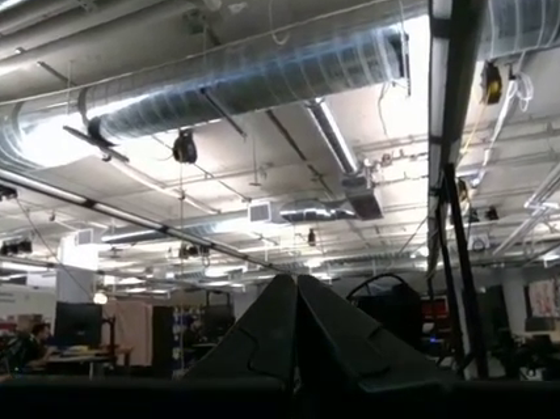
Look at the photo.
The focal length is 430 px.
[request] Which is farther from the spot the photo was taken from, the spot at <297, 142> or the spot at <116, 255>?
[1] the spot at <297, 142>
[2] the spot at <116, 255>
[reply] [2]
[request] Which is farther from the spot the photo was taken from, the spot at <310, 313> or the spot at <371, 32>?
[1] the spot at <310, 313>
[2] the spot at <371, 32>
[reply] [2]
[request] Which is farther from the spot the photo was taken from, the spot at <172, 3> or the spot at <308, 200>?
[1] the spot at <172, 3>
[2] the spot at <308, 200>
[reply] [2]
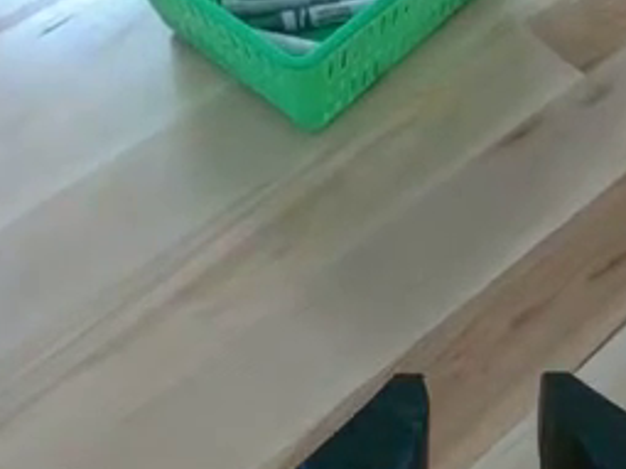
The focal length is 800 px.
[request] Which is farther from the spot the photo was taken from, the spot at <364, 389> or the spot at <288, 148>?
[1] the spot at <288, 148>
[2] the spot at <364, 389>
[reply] [1]
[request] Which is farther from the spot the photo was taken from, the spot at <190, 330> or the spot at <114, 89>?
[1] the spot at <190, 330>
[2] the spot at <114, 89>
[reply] [2]
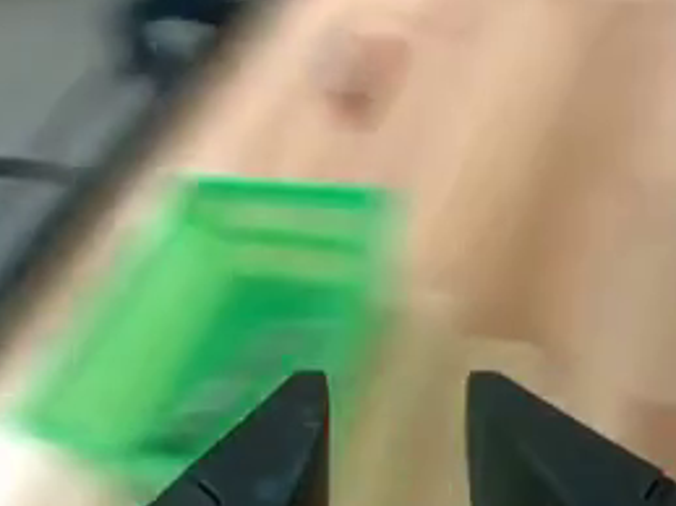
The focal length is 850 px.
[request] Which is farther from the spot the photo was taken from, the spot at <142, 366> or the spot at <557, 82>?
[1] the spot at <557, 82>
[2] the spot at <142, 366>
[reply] [1]
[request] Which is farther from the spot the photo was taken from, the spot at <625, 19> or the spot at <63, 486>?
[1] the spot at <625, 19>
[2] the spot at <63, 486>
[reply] [1]
